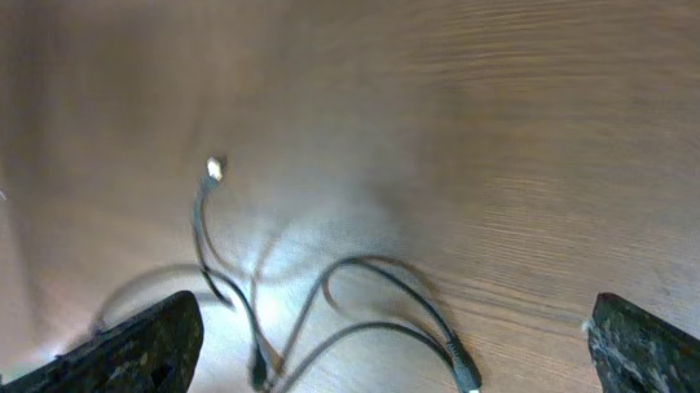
Operator: how far r the fingers from the small connector @ (466, 371)
Robot: ~10.6 inches
